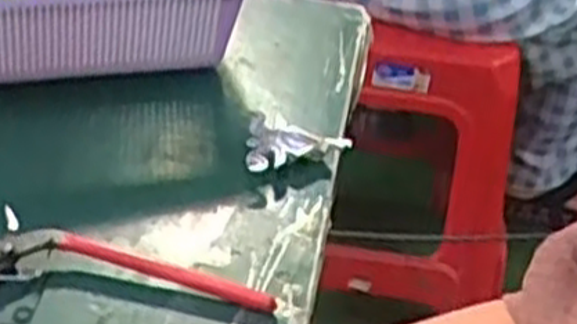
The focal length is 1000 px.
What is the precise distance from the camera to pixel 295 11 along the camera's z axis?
69.3 cm

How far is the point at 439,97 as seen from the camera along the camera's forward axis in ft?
4.068

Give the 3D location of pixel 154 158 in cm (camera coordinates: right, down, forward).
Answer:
(-7.2, -0.2, 52.8)

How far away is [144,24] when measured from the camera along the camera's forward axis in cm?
55.6

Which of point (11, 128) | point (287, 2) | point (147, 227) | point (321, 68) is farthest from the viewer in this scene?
point (287, 2)

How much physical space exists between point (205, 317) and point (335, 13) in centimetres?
31.0

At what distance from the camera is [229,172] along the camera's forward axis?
52.9 cm

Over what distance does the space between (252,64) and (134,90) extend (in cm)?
8.0

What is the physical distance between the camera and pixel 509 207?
1656 mm

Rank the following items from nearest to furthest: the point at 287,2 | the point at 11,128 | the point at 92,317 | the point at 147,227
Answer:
the point at 92,317 < the point at 147,227 < the point at 11,128 < the point at 287,2

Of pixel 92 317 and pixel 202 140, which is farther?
pixel 202 140

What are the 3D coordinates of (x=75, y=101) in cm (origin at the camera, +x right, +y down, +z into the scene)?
(-12.3, -3.5, 56.8)

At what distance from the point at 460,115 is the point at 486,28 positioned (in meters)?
0.119

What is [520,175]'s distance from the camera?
171.7 cm

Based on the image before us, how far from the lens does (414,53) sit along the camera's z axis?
1228mm

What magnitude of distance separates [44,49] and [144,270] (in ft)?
0.558

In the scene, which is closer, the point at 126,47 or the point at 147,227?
the point at 147,227

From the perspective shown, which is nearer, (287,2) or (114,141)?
(114,141)

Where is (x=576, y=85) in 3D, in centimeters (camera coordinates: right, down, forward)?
(44.3, -11.9, 156.2)

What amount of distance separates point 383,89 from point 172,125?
723mm

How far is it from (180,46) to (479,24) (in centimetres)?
69.3

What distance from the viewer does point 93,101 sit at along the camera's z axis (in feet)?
1.872

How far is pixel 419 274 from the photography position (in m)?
1.315
